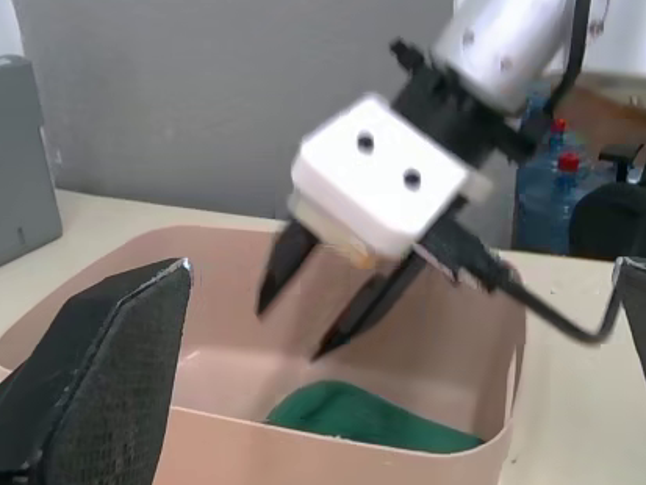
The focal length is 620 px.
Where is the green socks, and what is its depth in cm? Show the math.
Pixel: (374, 409)
Edge pixels: (284, 399), (476, 435)
Span in pixels = √((476 − 284)² + (435 − 399)²) = 195 px
Real span ≈ 10.1 cm
Depth = focal length × real span / span in pixels = 620 × 10.1 / 195 = 32.1 cm
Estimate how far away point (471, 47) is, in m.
0.238
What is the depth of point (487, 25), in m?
0.237
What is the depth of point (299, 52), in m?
0.602
